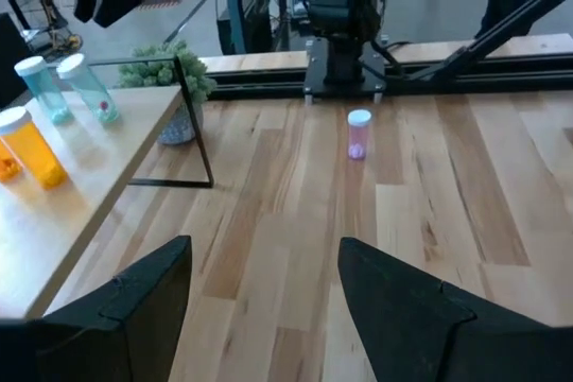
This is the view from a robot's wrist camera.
Tool tip moves 11 in along its heading. Still short of the yellow medicine bottle at x=11, y=123 afterwards? (Y/N)
N.
gripper has to go right for the yellow medicine bottle at x=11, y=123? (Y/N)
N.
quick one: wrist camera frame, up or down for the fingers to point at the yellow medicine bottle at x=11, y=123
Up.
